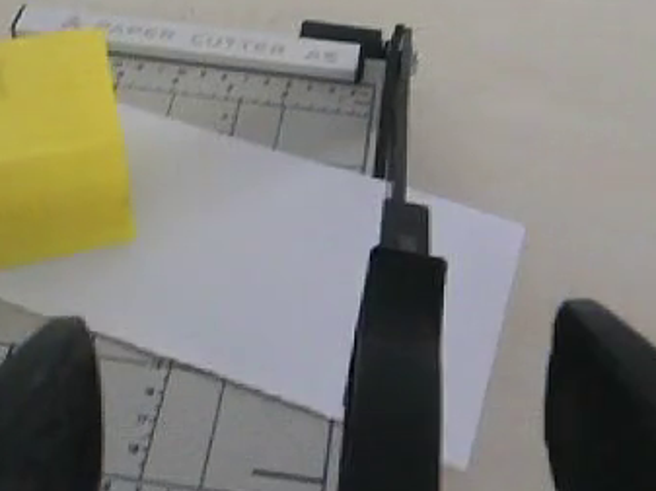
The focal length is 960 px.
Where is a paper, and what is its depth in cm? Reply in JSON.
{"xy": [238, 277], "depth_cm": 37.0}
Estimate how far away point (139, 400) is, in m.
0.335
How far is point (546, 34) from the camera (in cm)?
52.5
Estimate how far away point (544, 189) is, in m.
0.450
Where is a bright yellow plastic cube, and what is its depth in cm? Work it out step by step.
Pixel: (36, 168)
Edge pixels: (15, 40), (49, 257)
Size in the image = √((49 − 15)² + (257 − 40)²) = 220 px
True size ≈ 8.4 cm
Depth = focal length × true size ÷ size in the image = 960 × 8.4 ÷ 220 = 36.7 cm
